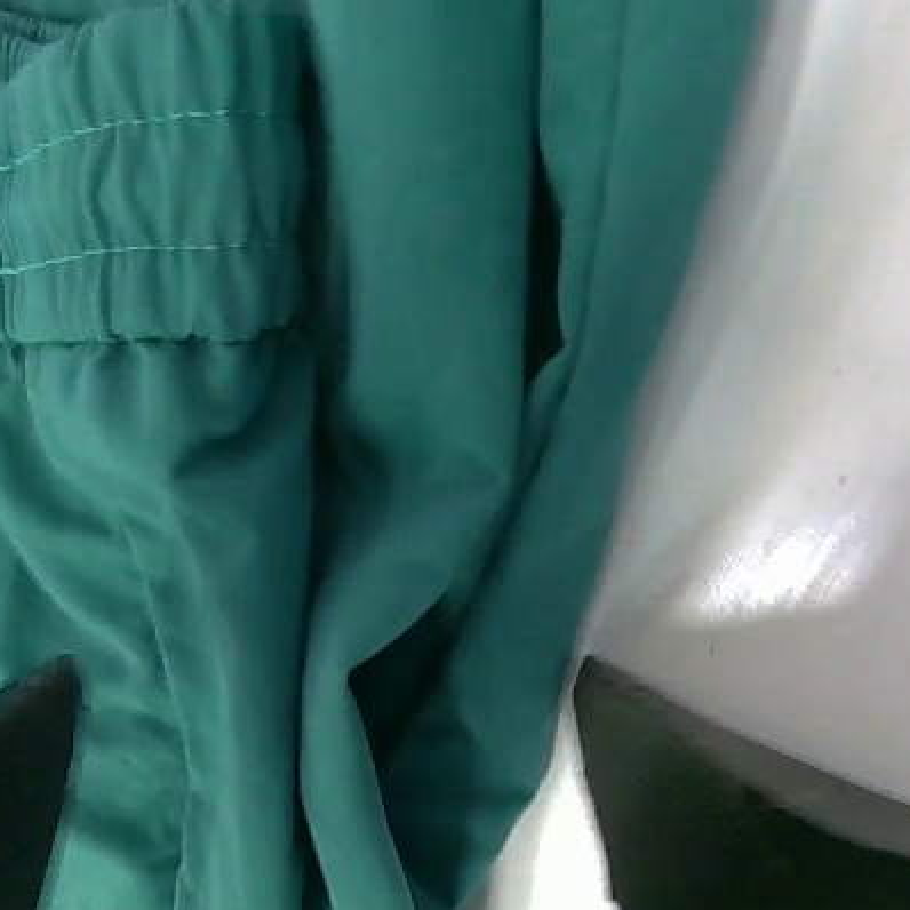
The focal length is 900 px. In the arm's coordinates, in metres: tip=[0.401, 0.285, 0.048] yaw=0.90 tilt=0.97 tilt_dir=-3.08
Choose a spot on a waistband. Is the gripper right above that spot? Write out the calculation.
Waistband: pixel (108, 195)
Spot straight below the gripper: (323, 656)
Error right in the picture ≈ -0.026 m
Error up in the picture ≈ 0.074 m
Picture right, in the arm's axes = (cos(yaw), sin(yaw)) = (cos(0.90), sin(0.90)) = (0.622, 0.783)
Picture up, in the arm's axes = (-sin(yaw), cos(yaw)) = (-0.783, 0.622)
Move = error right * picture right + error up * picture up = -0.026 * (0.622, 0.783) + 0.074 * (-0.783, 0.622) = (-0.074, 0.026) m
Goal = tip + move = (0.401, 0.285) + (-0.074, 0.026) = (0.327, 0.311) m
Distance to move = sqrt((-0.074)^2 + 0.026^2) = 0.078 m
Lined up (within 0.02 m)? 0.078 >= 0.02, so no
